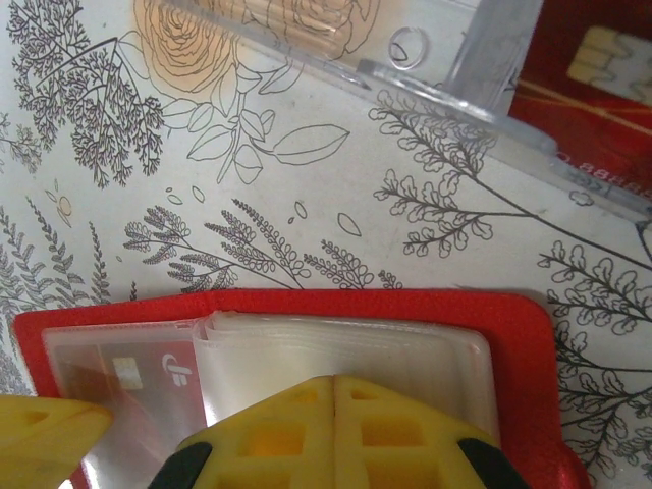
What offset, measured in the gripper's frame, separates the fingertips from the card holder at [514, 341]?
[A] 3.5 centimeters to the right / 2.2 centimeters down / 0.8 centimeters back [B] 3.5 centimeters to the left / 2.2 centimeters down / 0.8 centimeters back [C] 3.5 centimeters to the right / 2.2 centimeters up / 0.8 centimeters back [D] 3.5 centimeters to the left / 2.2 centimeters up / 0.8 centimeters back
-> C
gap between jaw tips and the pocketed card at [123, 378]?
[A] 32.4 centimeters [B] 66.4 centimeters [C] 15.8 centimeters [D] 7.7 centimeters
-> D
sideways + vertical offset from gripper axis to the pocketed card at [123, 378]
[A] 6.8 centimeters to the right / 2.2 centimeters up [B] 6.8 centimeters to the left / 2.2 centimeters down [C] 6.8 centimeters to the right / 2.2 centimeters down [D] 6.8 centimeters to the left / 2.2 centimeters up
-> B
